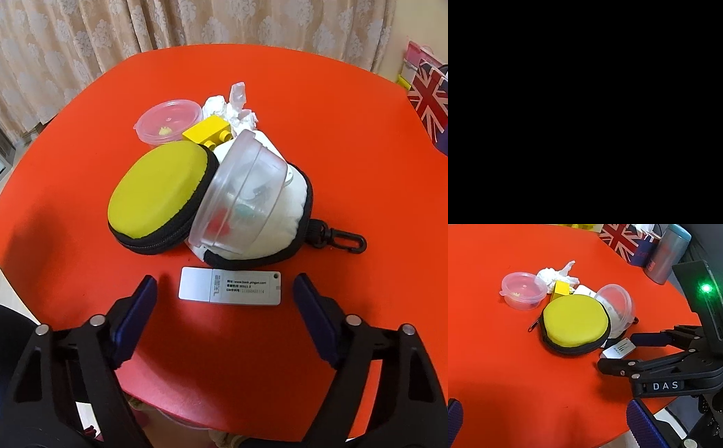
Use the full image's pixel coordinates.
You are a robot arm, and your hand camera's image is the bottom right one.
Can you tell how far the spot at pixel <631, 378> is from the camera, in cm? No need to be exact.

17

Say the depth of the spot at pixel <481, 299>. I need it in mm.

233

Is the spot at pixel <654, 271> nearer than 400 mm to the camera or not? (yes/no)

no

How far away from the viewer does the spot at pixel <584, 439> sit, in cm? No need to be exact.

17

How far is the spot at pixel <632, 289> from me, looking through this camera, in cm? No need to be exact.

40

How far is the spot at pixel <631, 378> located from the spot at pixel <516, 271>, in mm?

246

